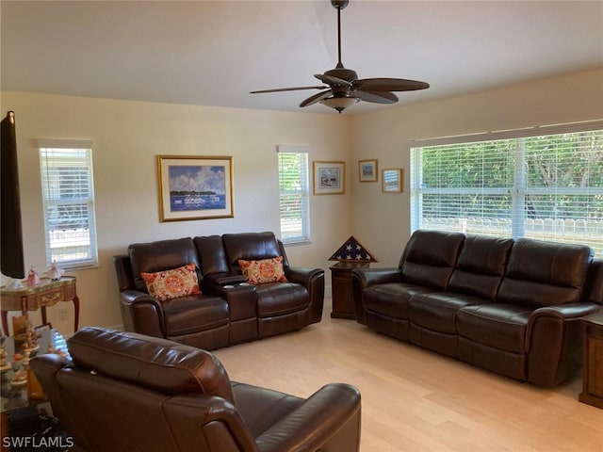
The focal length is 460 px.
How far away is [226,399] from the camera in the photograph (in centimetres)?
151

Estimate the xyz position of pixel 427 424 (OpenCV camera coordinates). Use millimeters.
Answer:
(784, 1236, 2844)

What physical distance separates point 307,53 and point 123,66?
1419mm

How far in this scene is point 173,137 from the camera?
16.1 feet

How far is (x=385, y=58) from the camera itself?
3566 mm

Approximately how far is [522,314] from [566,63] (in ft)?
6.55

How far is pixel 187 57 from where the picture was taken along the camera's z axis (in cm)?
343

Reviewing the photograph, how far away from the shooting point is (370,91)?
272 centimetres

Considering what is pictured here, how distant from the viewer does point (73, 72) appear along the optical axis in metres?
3.56

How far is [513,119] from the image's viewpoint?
14.3 ft

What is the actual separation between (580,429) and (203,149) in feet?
13.7

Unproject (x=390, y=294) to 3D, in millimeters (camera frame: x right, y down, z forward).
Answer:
(832, 639, 4266)

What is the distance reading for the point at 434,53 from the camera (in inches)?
135

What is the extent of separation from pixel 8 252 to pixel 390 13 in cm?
274

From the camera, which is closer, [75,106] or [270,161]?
[75,106]

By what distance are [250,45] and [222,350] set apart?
265cm

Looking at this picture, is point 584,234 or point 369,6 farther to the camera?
point 584,234

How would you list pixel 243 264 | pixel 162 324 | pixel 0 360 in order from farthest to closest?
pixel 243 264, pixel 162 324, pixel 0 360

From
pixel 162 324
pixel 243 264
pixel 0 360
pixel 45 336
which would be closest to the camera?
pixel 0 360

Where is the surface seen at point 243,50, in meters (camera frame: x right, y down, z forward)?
(-0.43, -1.30, 3.38)

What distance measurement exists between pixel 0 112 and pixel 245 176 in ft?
8.06

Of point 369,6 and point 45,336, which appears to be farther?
point 45,336

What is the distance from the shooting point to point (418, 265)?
184 inches
